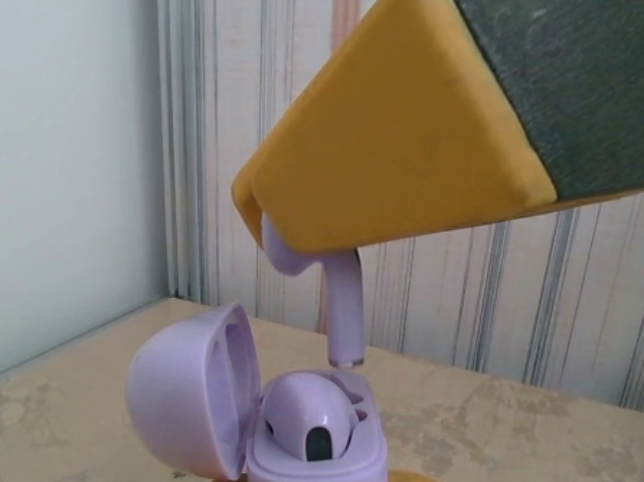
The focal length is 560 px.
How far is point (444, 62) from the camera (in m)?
0.07
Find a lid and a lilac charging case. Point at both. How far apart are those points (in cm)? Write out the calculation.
Lid: at (193, 376), depth ≈ 7.4 cm
Lilac charging case: at (306, 436), depth ≈ 7.4 cm
Gap across the image ≈ 1.7 cm
Depth gap = 7.4 - 7.4 = 0.0 cm
Total distance = √(gap across the image² + depth gap²) = √(1.7² + 0.0²) = 1.7 cm
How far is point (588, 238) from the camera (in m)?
0.66
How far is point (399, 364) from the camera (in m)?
0.70
